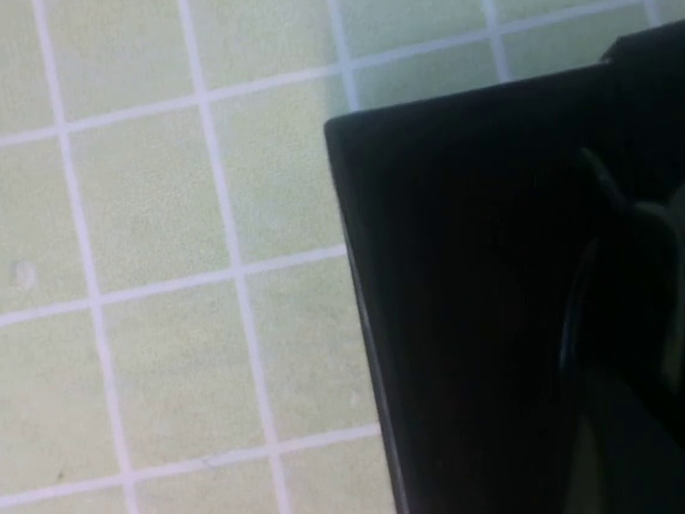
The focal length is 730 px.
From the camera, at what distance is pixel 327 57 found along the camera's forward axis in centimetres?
20.0

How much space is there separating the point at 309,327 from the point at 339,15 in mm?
85

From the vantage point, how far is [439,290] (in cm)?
15.9

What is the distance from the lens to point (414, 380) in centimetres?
15.7

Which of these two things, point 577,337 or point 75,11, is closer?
point 577,337

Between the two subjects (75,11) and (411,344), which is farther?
(75,11)

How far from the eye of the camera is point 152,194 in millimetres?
200

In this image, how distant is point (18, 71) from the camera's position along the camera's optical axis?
0.205 meters

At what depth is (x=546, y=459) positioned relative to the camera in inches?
6.16

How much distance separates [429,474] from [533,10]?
12.3 centimetres

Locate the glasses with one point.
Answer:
(634, 313)

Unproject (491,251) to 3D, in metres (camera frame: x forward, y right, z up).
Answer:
(0.160, 0.033, 0.001)

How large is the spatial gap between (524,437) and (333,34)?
0.116 metres

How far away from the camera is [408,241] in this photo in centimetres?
16.0

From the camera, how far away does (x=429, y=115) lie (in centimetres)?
16.3

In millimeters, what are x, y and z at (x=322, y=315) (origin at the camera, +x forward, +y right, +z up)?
(197, -5, -16)

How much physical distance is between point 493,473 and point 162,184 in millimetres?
114

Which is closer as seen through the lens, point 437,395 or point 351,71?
point 437,395
